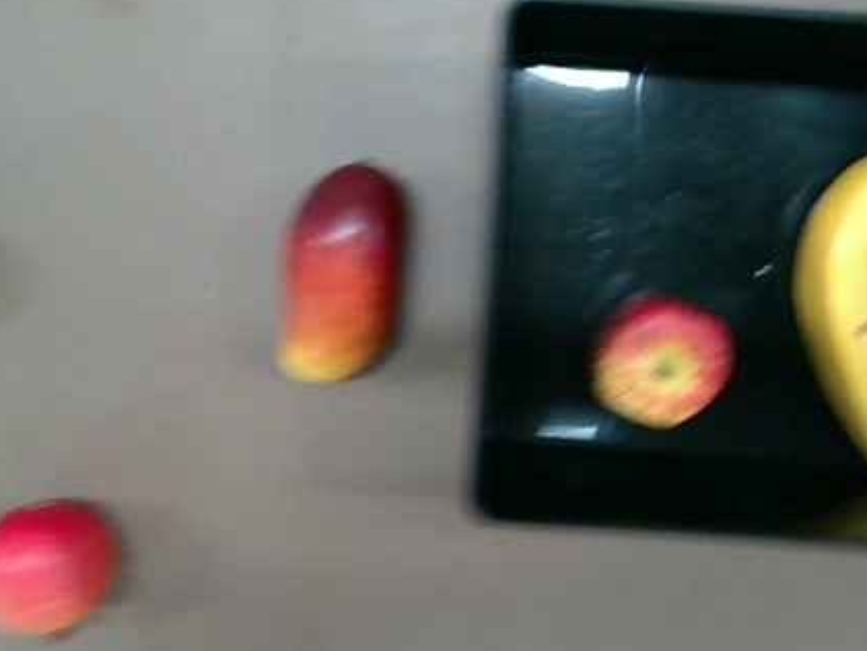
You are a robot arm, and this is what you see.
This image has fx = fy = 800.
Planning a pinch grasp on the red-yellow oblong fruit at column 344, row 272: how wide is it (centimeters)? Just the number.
6.3
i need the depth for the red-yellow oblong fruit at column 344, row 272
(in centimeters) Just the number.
40.9
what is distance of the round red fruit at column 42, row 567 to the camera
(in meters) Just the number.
0.459
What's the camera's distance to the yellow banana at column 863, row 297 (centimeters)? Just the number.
41.7
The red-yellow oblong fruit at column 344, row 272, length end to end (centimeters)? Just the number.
11.5
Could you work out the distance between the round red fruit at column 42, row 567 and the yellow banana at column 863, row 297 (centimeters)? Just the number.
48.0
